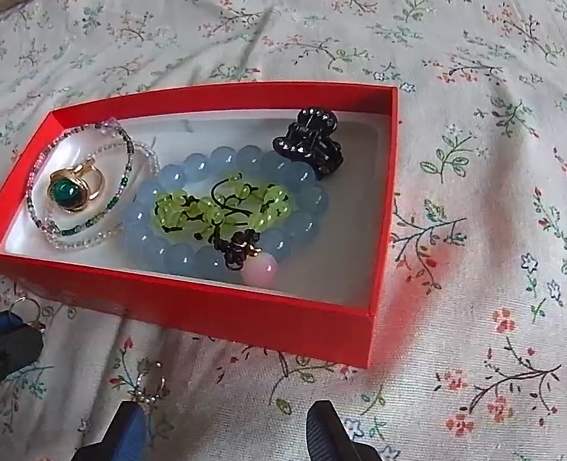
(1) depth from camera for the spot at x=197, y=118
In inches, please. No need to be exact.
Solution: 7 in.
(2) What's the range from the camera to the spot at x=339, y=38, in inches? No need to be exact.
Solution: 11 in.
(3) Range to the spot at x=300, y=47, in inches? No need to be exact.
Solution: 10 in.
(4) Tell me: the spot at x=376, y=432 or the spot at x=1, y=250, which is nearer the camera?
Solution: The spot at x=376, y=432.
